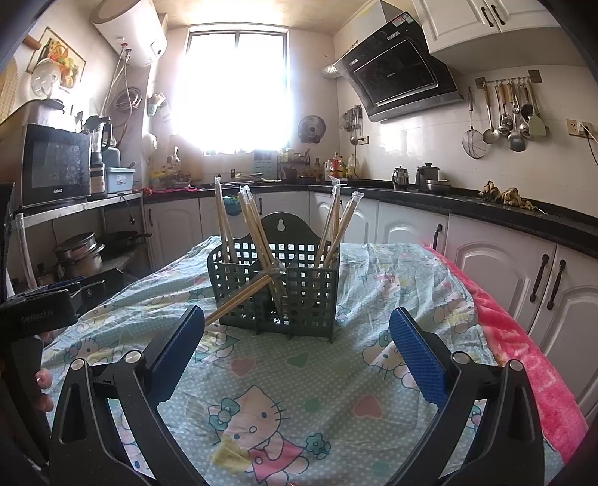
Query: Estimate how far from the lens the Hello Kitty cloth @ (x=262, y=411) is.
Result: 18 cm.
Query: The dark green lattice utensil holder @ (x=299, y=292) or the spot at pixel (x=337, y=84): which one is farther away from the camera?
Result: The spot at pixel (x=337, y=84).
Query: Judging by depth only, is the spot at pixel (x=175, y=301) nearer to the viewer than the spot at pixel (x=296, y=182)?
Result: Yep.
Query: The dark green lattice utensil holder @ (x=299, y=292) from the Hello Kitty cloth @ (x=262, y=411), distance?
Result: 15 cm.
